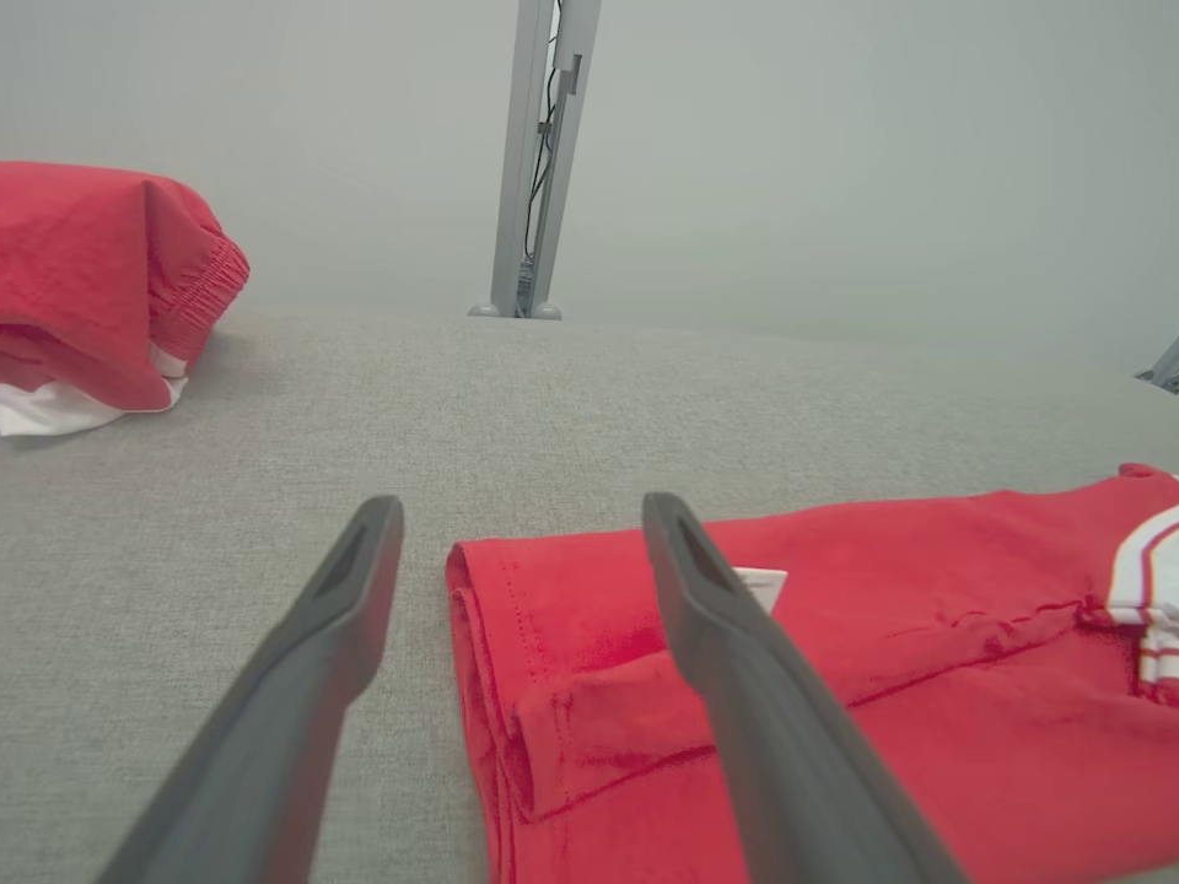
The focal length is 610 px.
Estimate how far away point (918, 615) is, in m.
0.229
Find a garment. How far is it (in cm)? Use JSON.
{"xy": [1093, 738], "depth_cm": 20.3}
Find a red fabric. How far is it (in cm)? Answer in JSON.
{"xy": [39, 268], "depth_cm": 22.7}
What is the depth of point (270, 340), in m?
0.370
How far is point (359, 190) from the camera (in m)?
0.632
